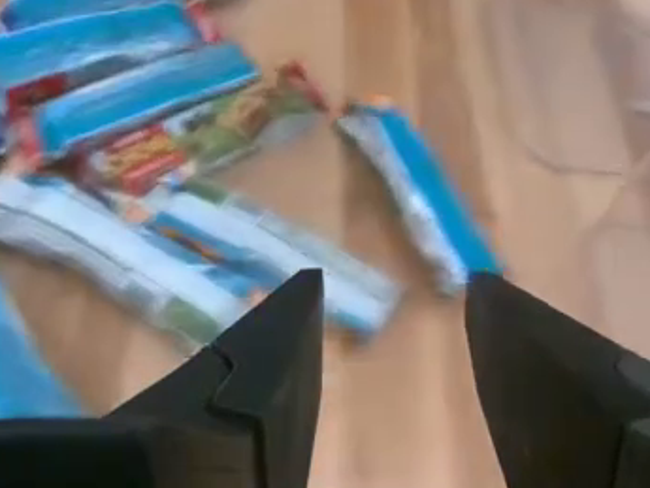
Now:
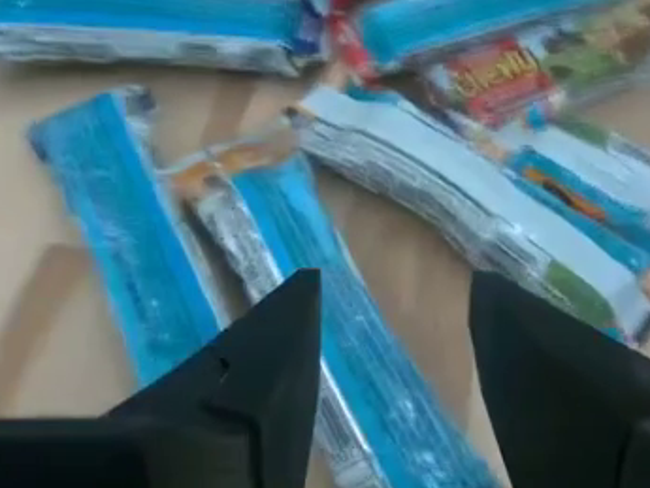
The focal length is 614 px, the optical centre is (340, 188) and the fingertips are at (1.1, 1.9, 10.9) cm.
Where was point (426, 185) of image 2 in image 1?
[74, 252]
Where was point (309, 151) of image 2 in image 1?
out of view
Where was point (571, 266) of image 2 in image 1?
[187, 298]
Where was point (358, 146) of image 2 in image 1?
[23, 225]
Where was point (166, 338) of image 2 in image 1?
out of view
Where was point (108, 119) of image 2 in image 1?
out of view
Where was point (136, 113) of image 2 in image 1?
out of view
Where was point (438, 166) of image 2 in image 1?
[86, 235]
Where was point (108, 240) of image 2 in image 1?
out of view
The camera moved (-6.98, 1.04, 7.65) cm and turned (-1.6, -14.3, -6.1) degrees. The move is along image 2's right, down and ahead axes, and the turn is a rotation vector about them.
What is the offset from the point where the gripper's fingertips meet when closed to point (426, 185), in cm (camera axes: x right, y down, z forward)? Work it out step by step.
Same point in image 1: (74, 252)
Lens distortion: small
Corrected for the turn = (74, 252) rotated by (1.6, 14.3, 6.1) degrees = (238, 212)
Disparity in x = 238 − 426 = -188 px
Pixels from centre = 238 − 340 = -102 px
Depth = (focal length × move right − pixels from centre × move ahead) / disparity = (614 × (-6.98) − (-102) × 7.65) / (-188) = (-4285.72 − (-780.3)) / (-188) = -3505.42 / (-188) = 18.6 cm
Right of the camera = (x − centre x) × depth / focal length = (426 − 340) × 18.6 / 614 = 2.6 cm
Down from the camera = (y − centre y) × depth / focal length = (185 − 188) × 18.6 / 614 = -0.1 cm
From the fingertips = (right, down, depth) − fingertips = (2.6, -0.1, 18.6) − (1.1, 1.9, 10.9) = (1.5, -2.0, 7.7) cm
Between the fingers? no
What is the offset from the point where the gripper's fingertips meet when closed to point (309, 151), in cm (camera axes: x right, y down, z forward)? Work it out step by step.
Same point in image 1: out of view, so can't triangulate
Estimated depth ≈ 19.9 cm
Right of the camera = (x − centre x) × depth / focal length = (309 − 340) × 19.9 / 614 = -1.0 cm
Down from the camera = (y − centre y) × depth / focal length = (151 − 188) × 19.9 / 614 = -1.2 cm
From the fingertips = (right, down, depth) − fingertips = (-1.0, -1.2, 19.9) − (1.1, 1.9, 10.9) = (-2.1, -3.1, 9.0) cm
Between the fingers? no
